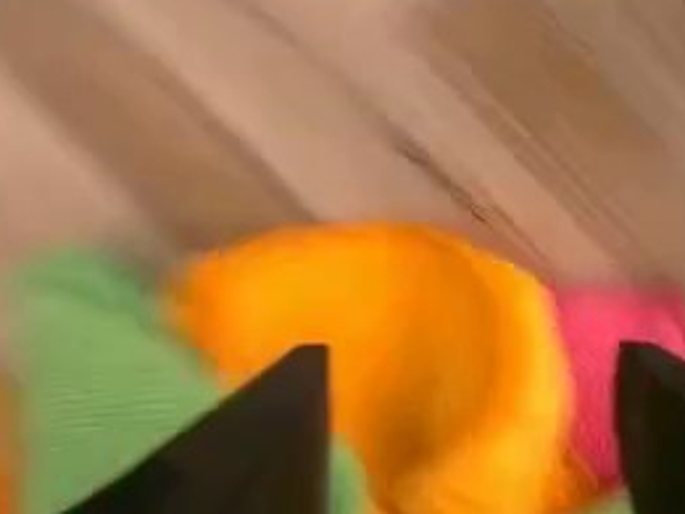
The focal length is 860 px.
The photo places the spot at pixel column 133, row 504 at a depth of 67mm.
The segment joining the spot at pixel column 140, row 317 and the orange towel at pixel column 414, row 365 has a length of 74mm.
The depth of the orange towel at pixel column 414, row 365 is 230mm.
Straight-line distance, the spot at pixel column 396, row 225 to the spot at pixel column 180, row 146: 67mm.
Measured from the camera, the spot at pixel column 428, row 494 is 212mm away.
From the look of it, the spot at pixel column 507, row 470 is 206mm from the camera.
